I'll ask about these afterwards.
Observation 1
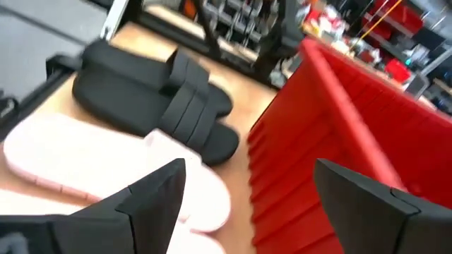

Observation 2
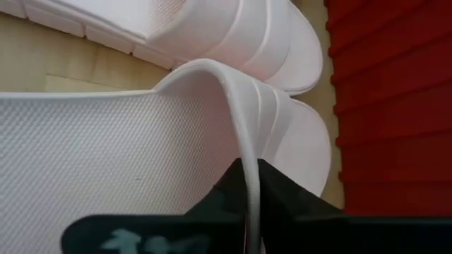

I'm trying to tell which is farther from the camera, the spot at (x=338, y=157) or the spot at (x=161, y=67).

The spot at (x=338, y=157)

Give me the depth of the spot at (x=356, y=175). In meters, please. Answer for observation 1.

0.08 m

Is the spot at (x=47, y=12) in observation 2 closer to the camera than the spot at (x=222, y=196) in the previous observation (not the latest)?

Yes

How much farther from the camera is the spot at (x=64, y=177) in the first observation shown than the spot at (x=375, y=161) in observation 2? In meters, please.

0.04 m

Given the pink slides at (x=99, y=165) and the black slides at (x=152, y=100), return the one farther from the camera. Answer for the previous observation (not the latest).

The black slides

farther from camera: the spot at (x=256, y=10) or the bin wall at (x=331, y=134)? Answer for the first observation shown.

The spot at (x=256, y=10)

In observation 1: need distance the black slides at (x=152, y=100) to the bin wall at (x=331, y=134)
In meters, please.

0.26 m

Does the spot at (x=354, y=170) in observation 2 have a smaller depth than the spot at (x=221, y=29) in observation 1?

Yes

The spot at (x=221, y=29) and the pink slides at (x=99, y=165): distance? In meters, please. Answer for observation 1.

1.99 m

